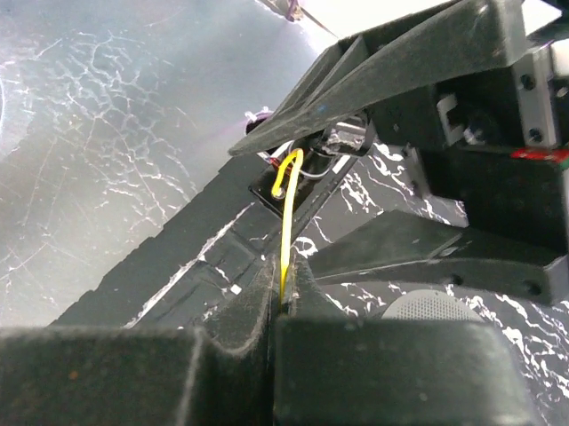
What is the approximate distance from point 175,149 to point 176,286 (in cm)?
18.1

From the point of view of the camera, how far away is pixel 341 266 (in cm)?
19.3

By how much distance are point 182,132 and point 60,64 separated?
17.1cm

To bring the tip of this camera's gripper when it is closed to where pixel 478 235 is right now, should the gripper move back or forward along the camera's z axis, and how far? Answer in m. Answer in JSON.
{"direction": "forward", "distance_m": 0.023}

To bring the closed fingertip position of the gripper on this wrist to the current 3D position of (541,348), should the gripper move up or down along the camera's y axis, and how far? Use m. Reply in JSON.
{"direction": "down", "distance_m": 0.192}

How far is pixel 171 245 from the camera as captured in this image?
0.44 meters

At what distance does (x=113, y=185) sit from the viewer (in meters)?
0.45

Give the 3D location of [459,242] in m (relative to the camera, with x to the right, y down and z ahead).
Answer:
(0.081, 0.014, 0.173)

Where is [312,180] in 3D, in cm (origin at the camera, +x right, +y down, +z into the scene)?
(4.0, -4.6, 54.4)

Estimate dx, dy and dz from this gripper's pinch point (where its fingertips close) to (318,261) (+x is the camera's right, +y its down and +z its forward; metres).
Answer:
(0.018, 0.007, 0.058)

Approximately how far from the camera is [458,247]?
0.556 feet

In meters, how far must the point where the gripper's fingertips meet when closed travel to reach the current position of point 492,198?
0.09

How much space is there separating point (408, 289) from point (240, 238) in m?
0.24

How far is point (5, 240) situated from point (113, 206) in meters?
0.10

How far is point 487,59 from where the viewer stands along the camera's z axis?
0.12 meters

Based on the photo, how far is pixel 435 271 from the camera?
0.17 meters

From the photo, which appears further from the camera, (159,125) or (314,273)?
(159,125)

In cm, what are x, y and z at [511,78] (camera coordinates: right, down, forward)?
(8.1, -4.8, 13.3)

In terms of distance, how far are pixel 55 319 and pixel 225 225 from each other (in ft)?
0.64

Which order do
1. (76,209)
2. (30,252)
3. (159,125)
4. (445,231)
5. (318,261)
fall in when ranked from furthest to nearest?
(159,125) → (76,209) → (30,252) → (318,261) → (445,231)

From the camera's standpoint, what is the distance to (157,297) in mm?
408

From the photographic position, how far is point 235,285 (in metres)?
0.45

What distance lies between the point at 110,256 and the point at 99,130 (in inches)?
6.44

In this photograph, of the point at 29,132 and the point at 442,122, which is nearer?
the point at 442,122

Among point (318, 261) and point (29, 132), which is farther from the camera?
point (29, 132)

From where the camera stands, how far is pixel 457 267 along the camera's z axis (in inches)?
6.49

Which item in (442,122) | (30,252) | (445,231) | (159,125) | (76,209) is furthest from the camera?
(159,125)
